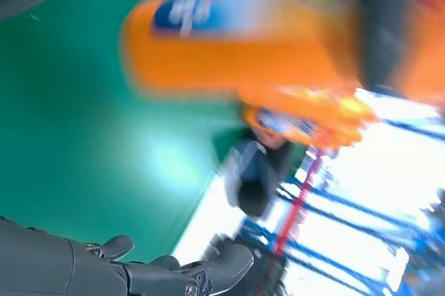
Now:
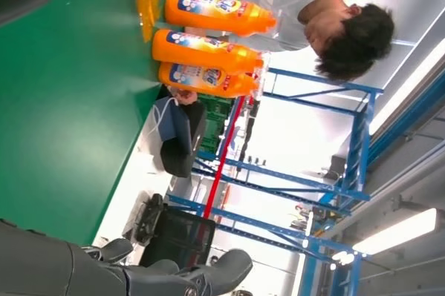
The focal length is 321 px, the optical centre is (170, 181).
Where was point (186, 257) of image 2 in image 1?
[251, 291]
